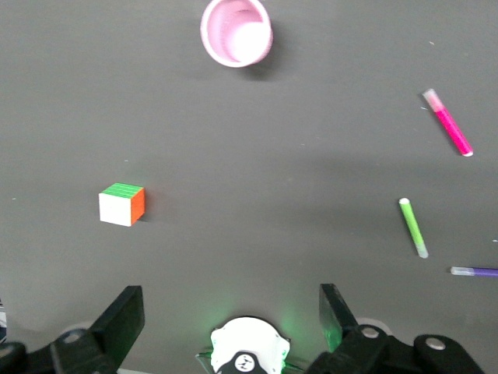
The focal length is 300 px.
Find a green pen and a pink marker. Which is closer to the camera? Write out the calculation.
Green pen: pixel (405, 204), depth ≈ 54.1 cm
Pink marker: pixel (431, 97), depth ≈ 47.6 cm
Compare the depths: 47.6 < 54.1
Answer: pink marker
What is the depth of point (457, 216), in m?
0.545
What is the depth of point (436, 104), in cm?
47.7
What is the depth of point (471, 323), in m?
0.622
